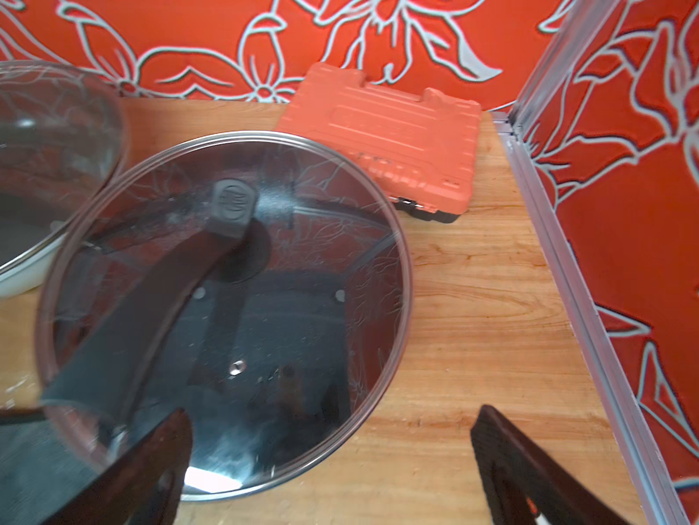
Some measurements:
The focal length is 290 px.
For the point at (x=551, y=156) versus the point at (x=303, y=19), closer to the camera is the point at (x=303, y=19).
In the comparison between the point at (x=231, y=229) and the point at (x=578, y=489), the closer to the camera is the point at (x=578, y=489).
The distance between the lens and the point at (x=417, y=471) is 27.6 centimeters.
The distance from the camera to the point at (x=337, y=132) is 38.5 centimeters.
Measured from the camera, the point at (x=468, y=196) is 36.3 centimeters away.
